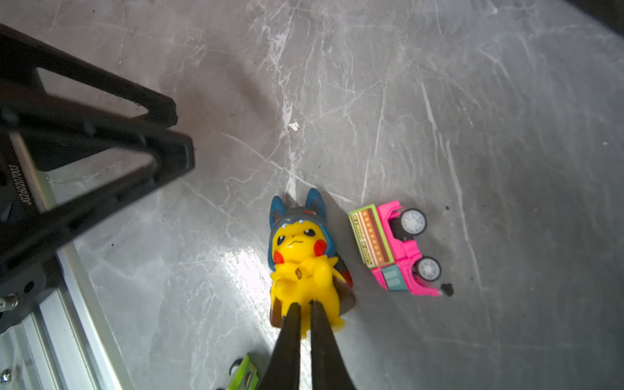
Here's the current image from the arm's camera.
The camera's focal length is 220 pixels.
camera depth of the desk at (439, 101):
0.145 m
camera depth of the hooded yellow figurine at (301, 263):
0.105 m
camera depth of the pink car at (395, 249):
0.112 m
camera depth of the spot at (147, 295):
0.162 m
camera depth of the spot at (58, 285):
0.177 m
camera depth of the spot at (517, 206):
0.127 m
